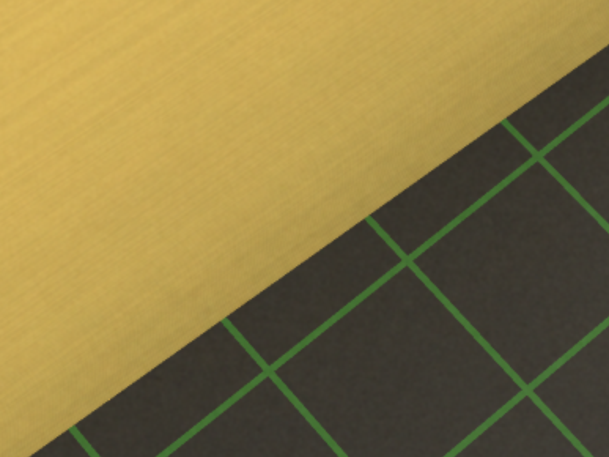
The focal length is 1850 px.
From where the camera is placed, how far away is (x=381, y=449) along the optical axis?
53.6 centimetres

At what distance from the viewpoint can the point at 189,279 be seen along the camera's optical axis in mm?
511

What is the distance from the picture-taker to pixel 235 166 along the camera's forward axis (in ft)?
1.543

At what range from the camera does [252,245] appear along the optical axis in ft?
1.710

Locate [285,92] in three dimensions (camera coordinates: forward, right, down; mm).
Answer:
(455, -5, -33)

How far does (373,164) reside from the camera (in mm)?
533

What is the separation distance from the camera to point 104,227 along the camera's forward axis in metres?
0.449

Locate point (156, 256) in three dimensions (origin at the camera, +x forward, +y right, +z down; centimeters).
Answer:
(48.3, -3.8, 0.7)

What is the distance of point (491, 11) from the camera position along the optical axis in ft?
1.640

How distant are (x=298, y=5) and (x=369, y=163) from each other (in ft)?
0.376

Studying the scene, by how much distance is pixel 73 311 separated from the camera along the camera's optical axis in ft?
1.563

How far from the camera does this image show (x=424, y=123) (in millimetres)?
534

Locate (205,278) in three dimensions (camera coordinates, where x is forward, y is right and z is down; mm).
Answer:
(518, -27, 14)
